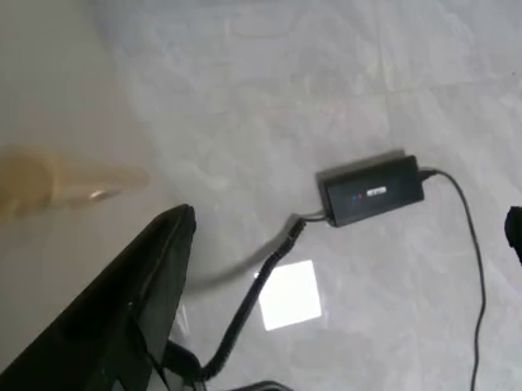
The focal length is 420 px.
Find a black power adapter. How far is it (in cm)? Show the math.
Position in the image: (365, 191)
Endpoints: (365, 166), (378, 212)
Span in the image = √((378 - 365)² + (212 - 166)²) = 48 px
Actual span ≈ 9.8 cm
Depth = focal length × actual span / span in the image = 420 × 9.8 / 48 = 85.8 cm
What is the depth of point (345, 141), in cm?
86.9
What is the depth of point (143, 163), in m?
0.761
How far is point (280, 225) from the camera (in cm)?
85.2
